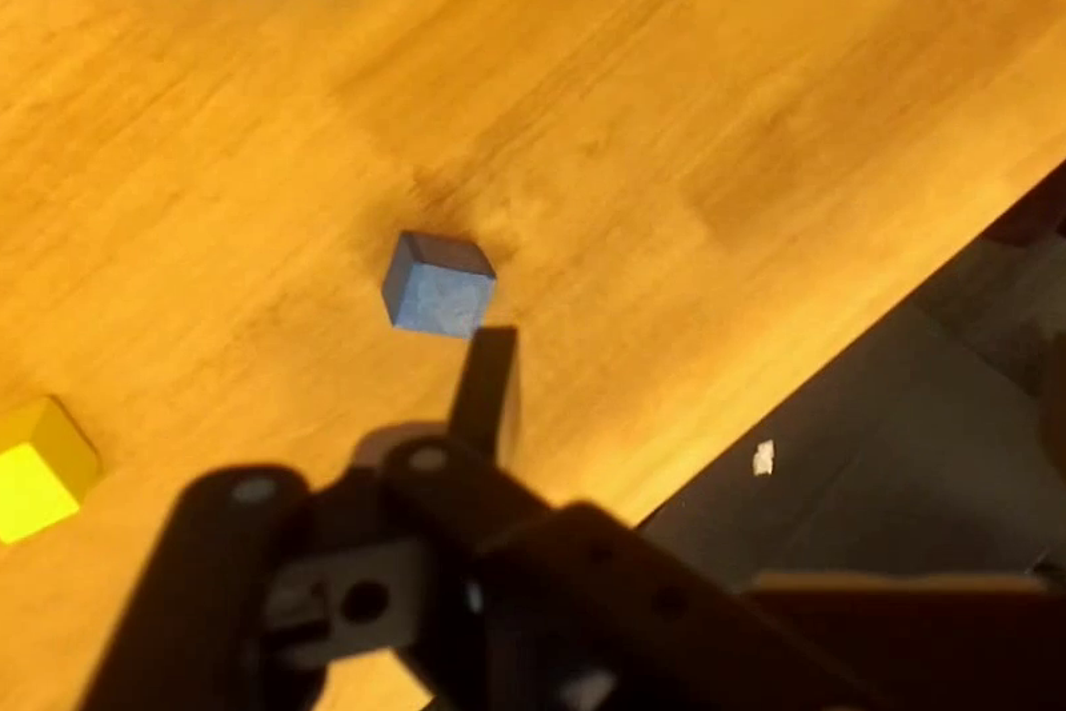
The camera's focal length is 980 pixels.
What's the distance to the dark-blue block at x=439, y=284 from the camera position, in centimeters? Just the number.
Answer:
36.9
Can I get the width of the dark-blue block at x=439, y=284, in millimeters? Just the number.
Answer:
41
